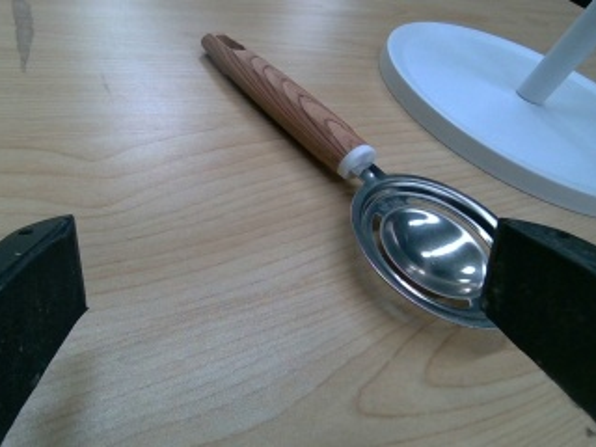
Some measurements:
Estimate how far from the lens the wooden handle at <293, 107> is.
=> 18.7 cm
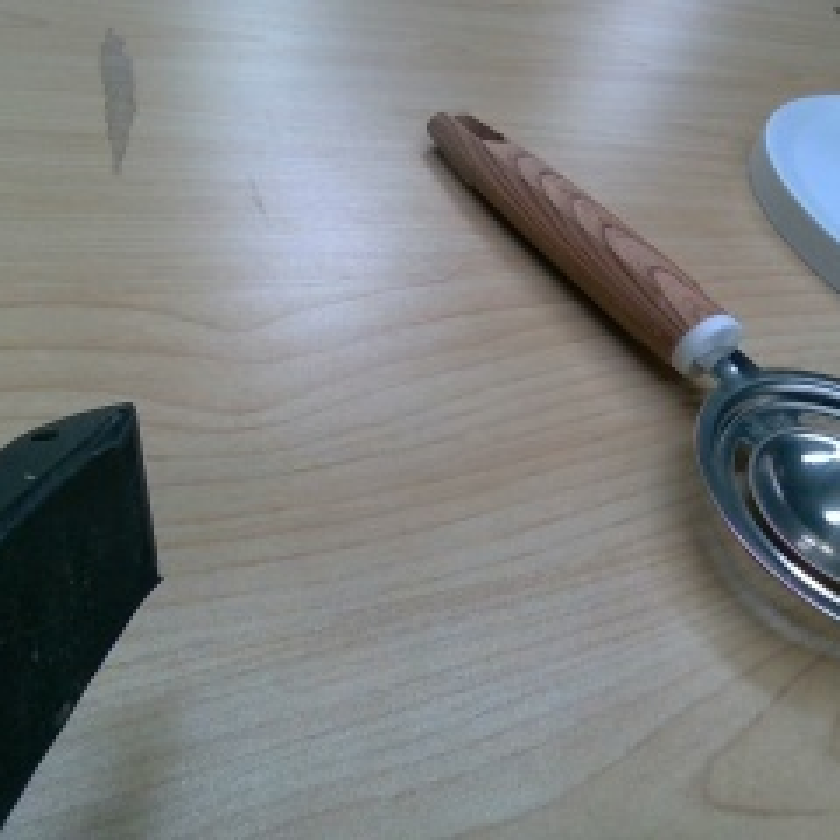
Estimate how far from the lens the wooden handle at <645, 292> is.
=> 18.3 cm
